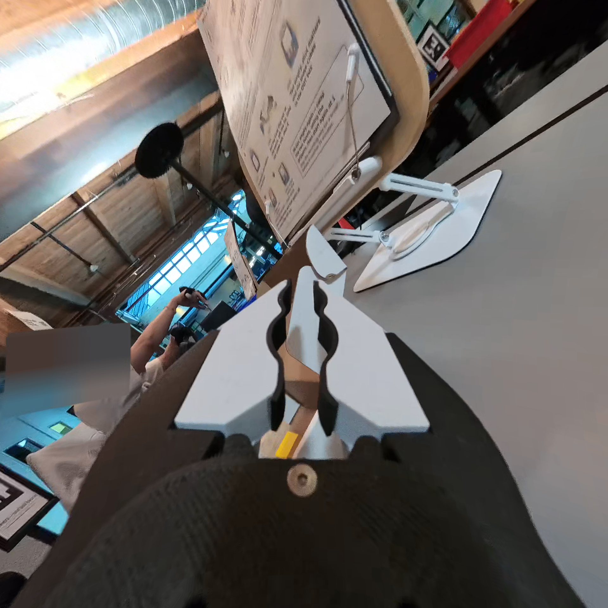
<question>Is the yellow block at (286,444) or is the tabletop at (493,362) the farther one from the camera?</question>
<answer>The yellow block.</answer>
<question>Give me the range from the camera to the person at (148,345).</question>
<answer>35.9 inches.</answer>
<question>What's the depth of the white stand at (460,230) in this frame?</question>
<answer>11.9 inches.</answer>
